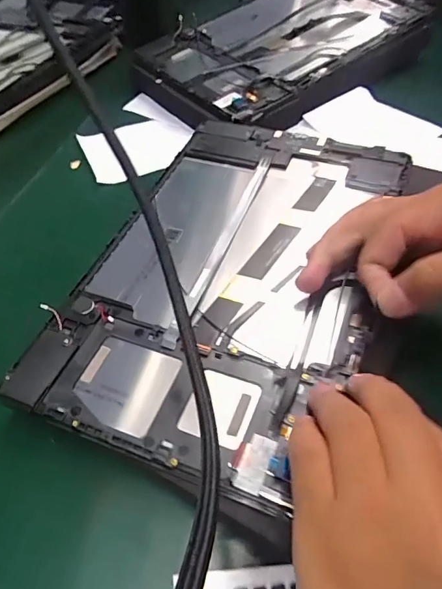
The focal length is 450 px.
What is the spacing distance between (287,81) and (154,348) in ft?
0.844

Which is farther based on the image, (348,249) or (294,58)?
(294,58)

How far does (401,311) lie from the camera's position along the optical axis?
7.37 inches

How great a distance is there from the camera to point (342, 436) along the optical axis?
144 millimetres

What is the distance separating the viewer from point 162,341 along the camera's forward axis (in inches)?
8.32

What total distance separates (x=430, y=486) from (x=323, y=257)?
0.384 feet

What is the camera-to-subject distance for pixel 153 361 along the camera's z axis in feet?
0.671

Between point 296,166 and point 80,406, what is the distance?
20.1 centimetres

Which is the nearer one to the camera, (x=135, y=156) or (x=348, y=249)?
(x=348, y=249)

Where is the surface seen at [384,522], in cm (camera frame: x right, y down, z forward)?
(4.5, 6.3, 12.1)

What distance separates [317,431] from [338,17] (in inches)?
16.04

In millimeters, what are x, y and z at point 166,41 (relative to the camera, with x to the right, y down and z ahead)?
(-48, -223, 404)

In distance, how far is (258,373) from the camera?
199mm

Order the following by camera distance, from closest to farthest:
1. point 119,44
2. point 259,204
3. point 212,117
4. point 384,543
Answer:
point 384,543, point 259,204, point 212,117, point 119,44

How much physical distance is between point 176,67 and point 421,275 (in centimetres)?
30.2

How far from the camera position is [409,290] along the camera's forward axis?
18.2 cm

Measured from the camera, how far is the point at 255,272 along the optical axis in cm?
24.1

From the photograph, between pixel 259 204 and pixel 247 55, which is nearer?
pixel 259 204

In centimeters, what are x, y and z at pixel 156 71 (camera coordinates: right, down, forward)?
(-5.4, -18.7, 38.3)

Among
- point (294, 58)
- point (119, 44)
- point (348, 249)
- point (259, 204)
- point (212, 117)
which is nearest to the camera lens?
point (348, 249)

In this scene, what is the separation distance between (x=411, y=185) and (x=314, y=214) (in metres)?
0.065

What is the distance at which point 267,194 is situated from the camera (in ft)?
0.920

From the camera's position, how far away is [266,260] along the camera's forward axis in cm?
24.5
